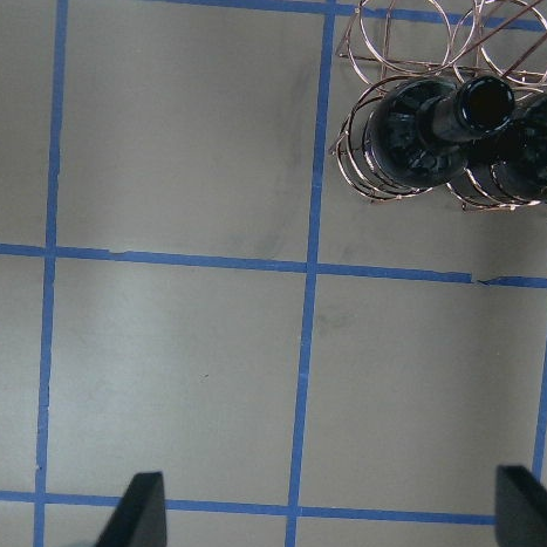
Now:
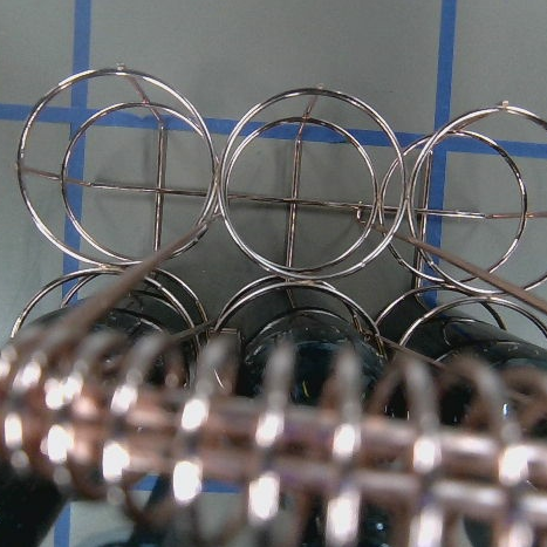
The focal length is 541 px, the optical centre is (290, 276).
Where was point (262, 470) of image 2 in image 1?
moved
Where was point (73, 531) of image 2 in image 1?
[316, 305]
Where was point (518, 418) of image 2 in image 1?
out of view
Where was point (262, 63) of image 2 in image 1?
out of view
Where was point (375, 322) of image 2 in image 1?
hidden
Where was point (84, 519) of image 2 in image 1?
[325, 296]
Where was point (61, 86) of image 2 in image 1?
out of view
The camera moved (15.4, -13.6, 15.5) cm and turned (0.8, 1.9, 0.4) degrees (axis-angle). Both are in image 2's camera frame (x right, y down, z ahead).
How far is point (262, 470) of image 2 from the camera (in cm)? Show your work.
In image 1: it moved, so can't triangulate
Depth by eye ≈ 11.4 cm
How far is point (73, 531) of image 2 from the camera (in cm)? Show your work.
In image 1: (316, 305)
Lens distortion: small
Without the rotation = (316, 305) rotated by (-0.8, -1.9, -0.4) degrees = (298, 312)
Parallax in x = 298 - 73 = 225 px
Pixels from centre = 298 - 290 = 8 px
Depth = (focal length · move right - pixels from centre · move ahead) / parallax = (541 · 15.4 - 8 · 15.5) / 225 = (8331.4 - 124) / 225 = 8207.4 / 225 = 36.5 cm
